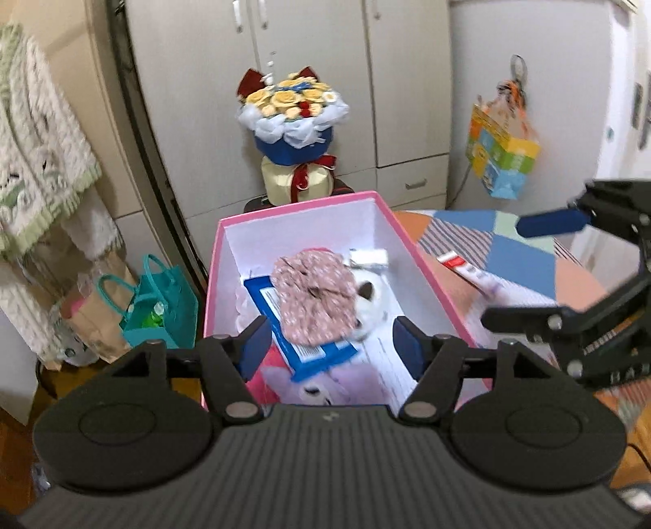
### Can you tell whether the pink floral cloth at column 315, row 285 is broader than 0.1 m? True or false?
false

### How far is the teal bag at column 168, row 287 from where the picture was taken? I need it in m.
0.895 m

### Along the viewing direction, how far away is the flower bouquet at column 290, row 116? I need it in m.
0.617 m

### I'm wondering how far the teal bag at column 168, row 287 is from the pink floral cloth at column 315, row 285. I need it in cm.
80.9 cm

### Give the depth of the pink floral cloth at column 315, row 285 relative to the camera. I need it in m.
0.276 m

